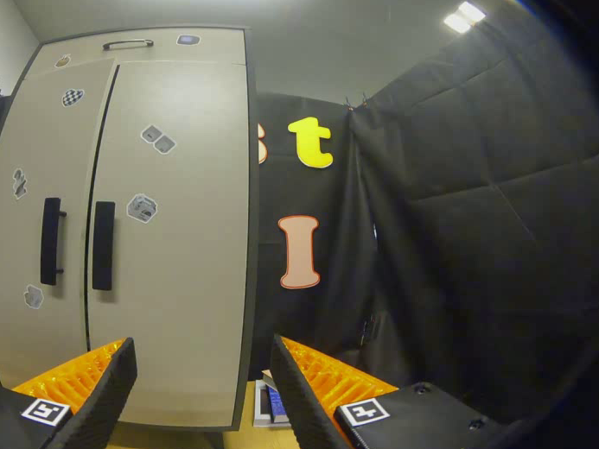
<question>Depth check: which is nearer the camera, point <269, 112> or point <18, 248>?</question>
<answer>Between point <269, 112> and point <18, 248>, the lens is nearest to point <18, 248>.</answer>
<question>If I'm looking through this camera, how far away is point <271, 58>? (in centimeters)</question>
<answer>Point <271, 58> sits 123.2 cm from the camera.</answer>
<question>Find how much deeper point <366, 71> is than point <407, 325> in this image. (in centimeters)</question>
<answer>The distance from the camera to point <366, 71> exceeds that to point <407, 325> by 37.8 cm.</answer>
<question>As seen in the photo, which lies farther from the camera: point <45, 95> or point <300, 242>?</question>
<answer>Between point <45, 95> and point <300, 242>, the greater distance from the camera belongs to point <300, 242>.</answer>
